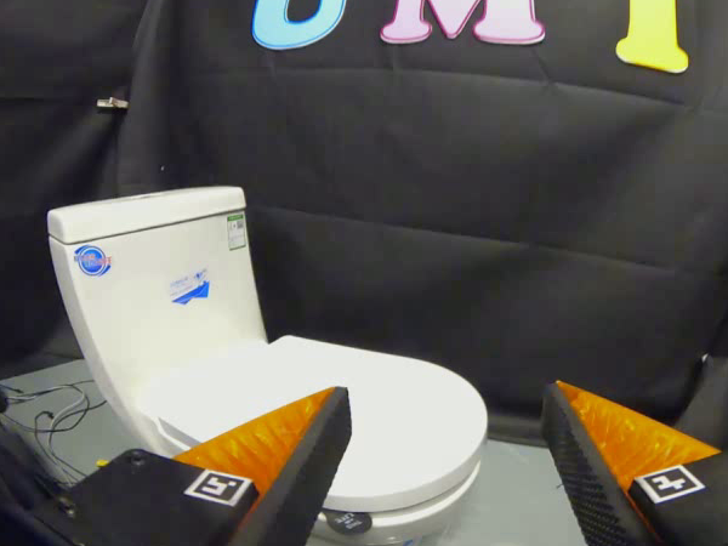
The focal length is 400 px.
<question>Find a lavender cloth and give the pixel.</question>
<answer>I can't answer that: there isn't a lavender cloth in the photo.</answer>
